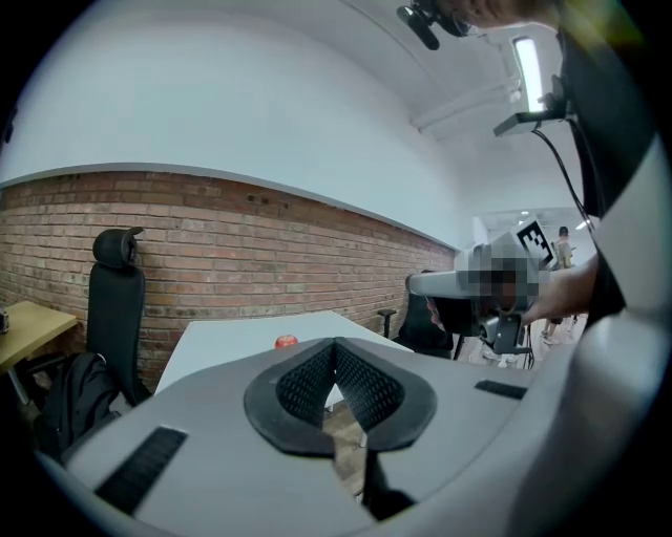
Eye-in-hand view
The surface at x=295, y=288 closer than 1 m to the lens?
yes
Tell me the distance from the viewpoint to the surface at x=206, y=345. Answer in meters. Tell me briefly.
0.413 m or so.
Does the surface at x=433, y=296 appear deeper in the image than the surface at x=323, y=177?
no
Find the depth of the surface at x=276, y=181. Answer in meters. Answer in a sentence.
It's about 0.619 m away.
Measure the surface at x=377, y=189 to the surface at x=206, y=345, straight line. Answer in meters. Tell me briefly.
Roughly 1.214 m.
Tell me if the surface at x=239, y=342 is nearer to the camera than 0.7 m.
yes
